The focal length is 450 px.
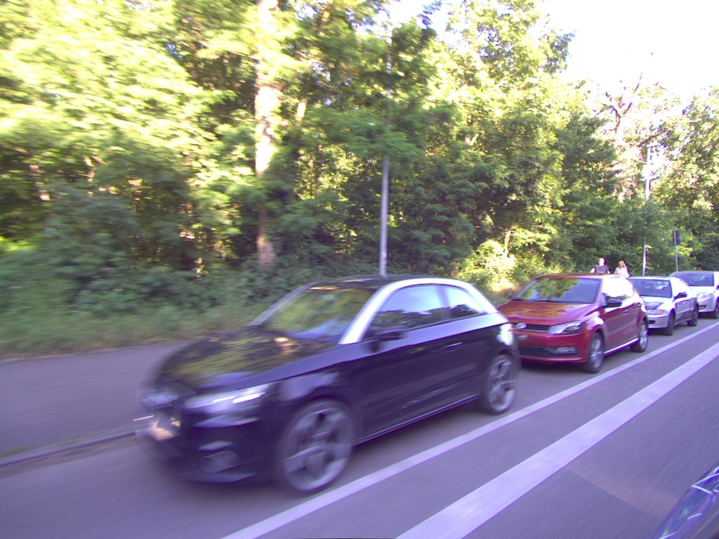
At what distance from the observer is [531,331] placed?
6.63 metres

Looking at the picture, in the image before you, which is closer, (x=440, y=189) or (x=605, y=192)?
(x=440, y=189)

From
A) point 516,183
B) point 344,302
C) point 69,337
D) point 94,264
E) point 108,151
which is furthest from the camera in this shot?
point 516,183

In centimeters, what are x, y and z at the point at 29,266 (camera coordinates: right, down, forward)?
(-625, -6, 828)

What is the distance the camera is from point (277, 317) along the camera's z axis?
13.3ft

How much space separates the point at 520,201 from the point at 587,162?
36.9ft

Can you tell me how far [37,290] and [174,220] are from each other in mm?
2964

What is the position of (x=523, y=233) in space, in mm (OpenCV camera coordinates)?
(7264, -1530, 19918)

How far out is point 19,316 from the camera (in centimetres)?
654

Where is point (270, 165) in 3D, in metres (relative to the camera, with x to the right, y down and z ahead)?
(-2.07, -2.34, 10.34)

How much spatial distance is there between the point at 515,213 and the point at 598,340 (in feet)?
47.9

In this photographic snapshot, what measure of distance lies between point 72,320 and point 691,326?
14.0 m

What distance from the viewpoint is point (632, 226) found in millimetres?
26922

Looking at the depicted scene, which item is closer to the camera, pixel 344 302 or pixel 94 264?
pixel 344 302

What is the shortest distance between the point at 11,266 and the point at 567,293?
1020 cm

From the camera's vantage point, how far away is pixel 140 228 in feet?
31.3

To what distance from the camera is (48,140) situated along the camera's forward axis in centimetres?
817

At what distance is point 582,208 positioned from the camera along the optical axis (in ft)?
79.6

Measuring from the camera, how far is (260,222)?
10662 mm

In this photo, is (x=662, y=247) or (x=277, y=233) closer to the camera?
(x=277, y=233)

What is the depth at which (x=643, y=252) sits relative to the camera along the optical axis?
3100 centimetres

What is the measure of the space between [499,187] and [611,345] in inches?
450

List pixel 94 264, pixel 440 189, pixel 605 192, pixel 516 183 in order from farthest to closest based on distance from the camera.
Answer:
pixel 605 192 → pixel 516 183 → pixel 440 189 → pixel 94 264
